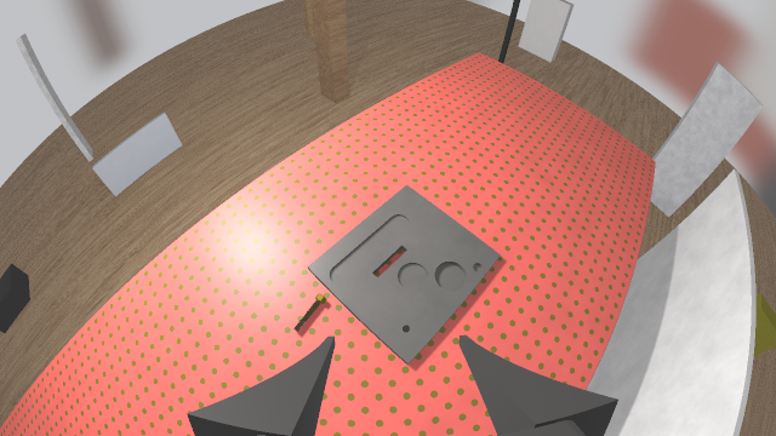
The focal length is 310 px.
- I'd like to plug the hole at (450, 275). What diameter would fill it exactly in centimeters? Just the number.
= 4
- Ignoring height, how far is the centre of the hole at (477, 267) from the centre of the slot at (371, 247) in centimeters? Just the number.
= 15
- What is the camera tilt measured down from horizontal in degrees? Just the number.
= 56
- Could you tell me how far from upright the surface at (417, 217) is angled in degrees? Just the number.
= 90
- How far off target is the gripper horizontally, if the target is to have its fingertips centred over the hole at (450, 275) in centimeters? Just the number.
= 15
